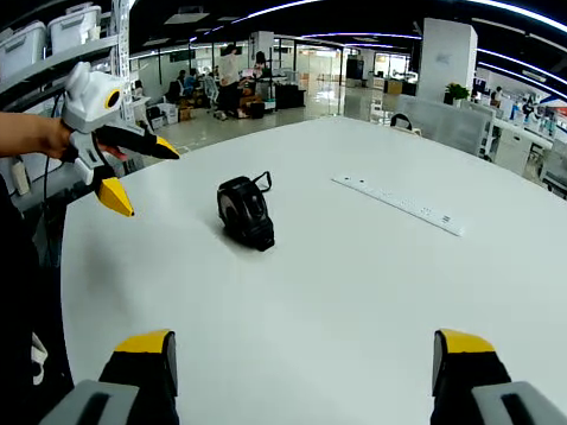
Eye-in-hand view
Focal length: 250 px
Prompt: distance the spot at pixel column 267, row 10 and the tape measure located at column 246, row 209
1: 2.9m
2: 1.4m
3: 5.7m
4: 11.4m
Response: 3

Prompt: What distance separates the tape measure located at column 246, row 209 from the camera?
1: 0.2m
2: 0.3m
Response: 2

Prompt: Give me the depth of the spot at pixel column 267, row 10.
1: 1.8m
2: 2.7m
3: 4.1m
Response: 3

